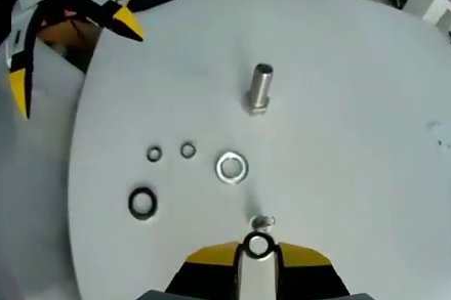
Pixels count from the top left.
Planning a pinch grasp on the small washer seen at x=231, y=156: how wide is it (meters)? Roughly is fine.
Close to 0.03 m.
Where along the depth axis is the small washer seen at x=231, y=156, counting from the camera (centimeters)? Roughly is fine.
Its depth is about 23 cm.
